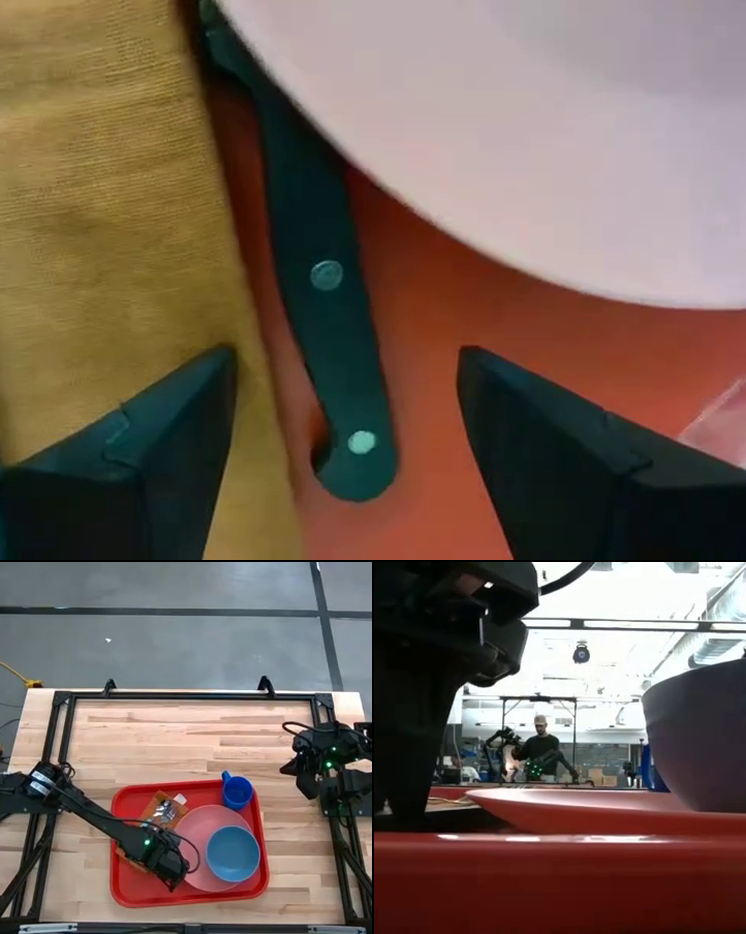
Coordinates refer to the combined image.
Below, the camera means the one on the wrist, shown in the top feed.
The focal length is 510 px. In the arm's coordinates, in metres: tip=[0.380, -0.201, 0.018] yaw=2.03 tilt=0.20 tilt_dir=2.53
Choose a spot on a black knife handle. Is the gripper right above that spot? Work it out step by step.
Black knife handle: pixel (328, 335)
Where the gripper would land: (350, 365)
Offset right in the image ≈ -0.005 m
Offset up in the image ≈ 0.008 m
Image right, in the arm's axes = (cos(yaw), sin(yaw)) = (cos(2.03), sin(2.03)) = (-0.443, 0.896)
Image up, in the arm's axes = (-sin(yaw), cos(yaw)) = (-0.896, -0.443)
Move = offset right × image right + offset up × image up = -0.005 × (-0.443, 0.896) + 0.008 × (-0.896, -0.443) = (-0.005, -0.008) m
Goal = tip + move = (0.380, -0.201) + (-0.005, -0.008) = (0.375, -0.209) m
Length of the move = √((-0.005)² + (-0.008)²) = 0.009 m
Lined up (within 0.02 m)? 0.009 < 0.02, so yes
